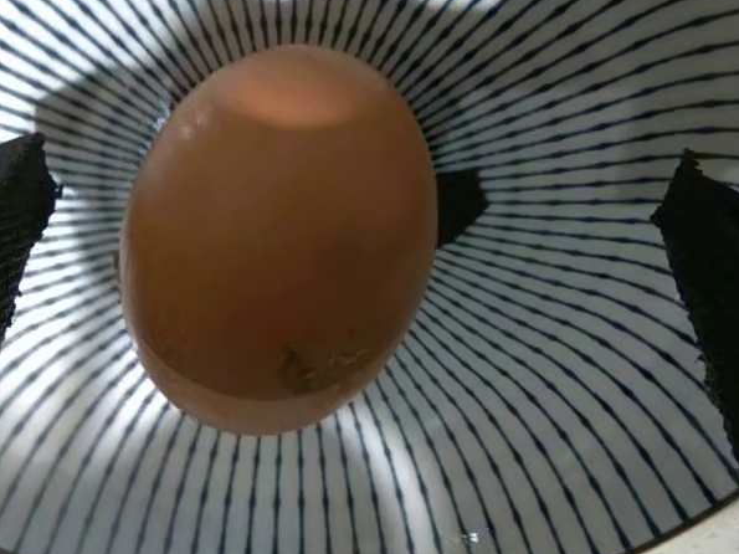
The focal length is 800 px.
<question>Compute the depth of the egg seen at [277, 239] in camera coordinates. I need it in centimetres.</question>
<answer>10.3</answer>
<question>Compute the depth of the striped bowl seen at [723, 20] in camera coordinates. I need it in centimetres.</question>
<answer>11.7</answer>
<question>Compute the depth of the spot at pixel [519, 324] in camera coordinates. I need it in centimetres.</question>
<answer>16.0</answer>
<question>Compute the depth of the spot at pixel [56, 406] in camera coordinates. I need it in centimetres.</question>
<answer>16.4</answer>
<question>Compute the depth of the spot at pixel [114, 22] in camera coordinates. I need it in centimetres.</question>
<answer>11.8</answer>
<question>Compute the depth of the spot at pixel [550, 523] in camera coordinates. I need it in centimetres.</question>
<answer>17.0</answer>
